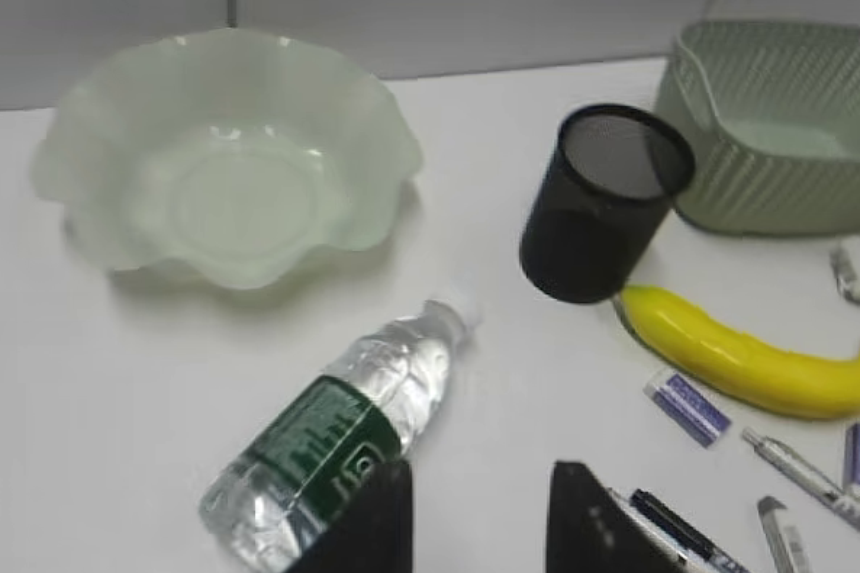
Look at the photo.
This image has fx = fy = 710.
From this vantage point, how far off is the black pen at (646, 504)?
That's 15.3 inches.
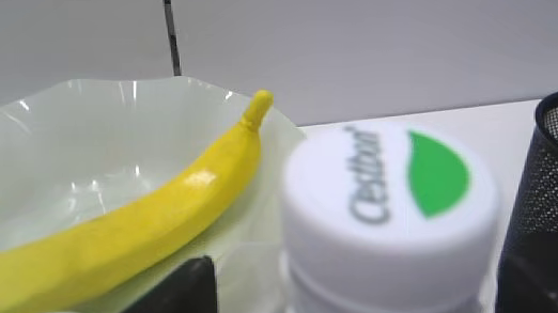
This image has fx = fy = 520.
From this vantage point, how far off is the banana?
That's 8.8 inches.
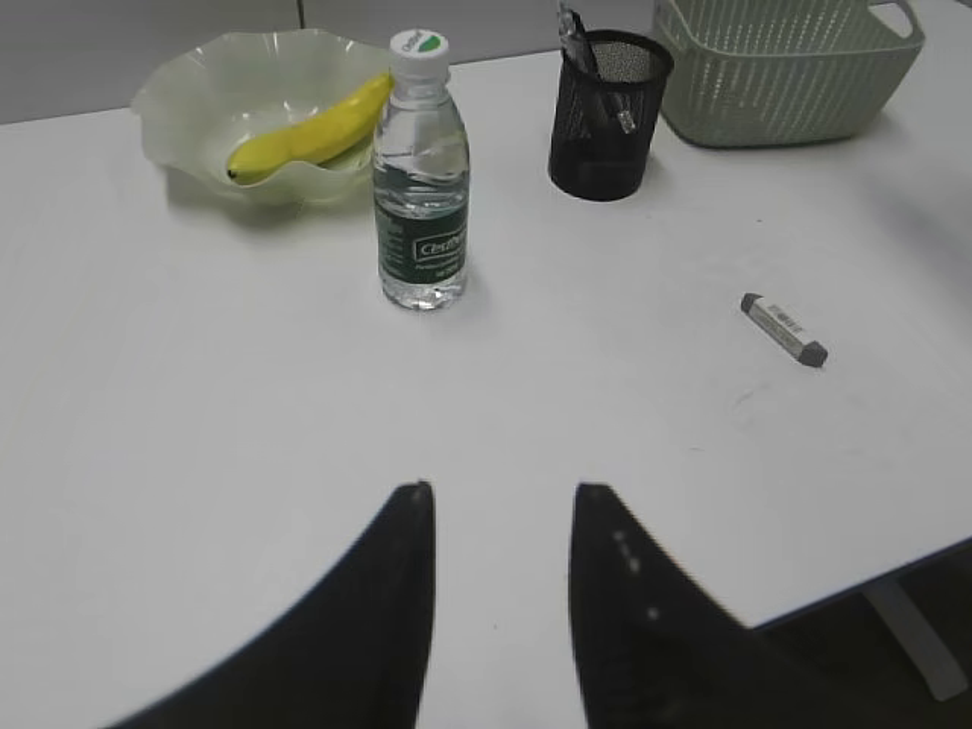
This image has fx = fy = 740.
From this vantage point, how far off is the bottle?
That's 16.1 inches.
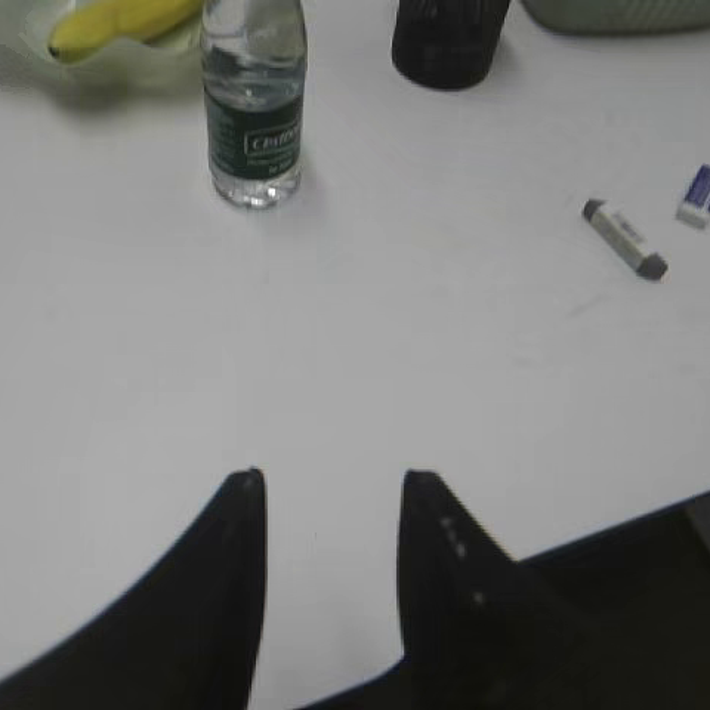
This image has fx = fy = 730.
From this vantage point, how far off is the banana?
That's 18.3 inches.
